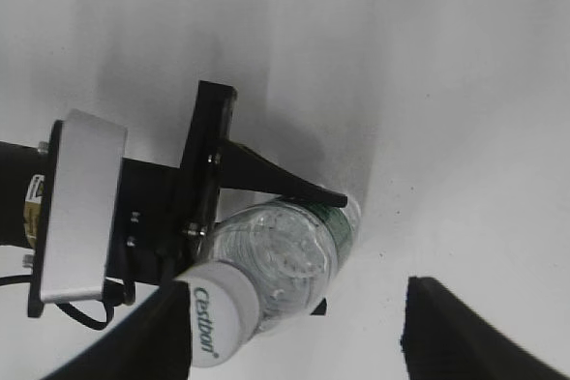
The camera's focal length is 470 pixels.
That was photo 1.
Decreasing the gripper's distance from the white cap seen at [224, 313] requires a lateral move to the left.
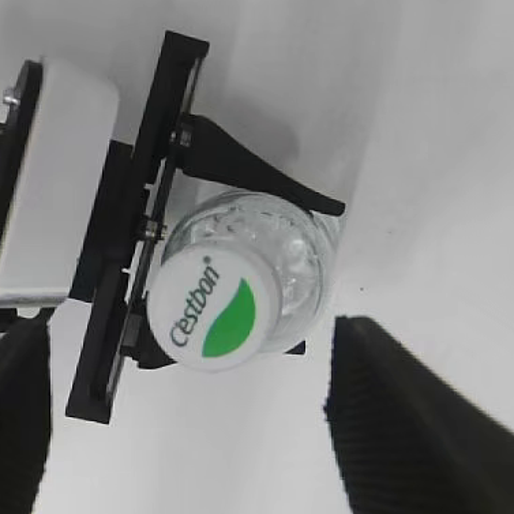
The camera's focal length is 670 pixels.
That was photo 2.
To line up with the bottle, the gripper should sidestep right.
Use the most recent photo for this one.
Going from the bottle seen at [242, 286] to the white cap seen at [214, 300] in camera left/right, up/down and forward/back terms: 6mm left, 3mm down and 1mm forward.
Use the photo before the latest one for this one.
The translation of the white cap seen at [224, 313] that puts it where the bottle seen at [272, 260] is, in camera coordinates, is 11mm right, 11mm up and 57mm forward.
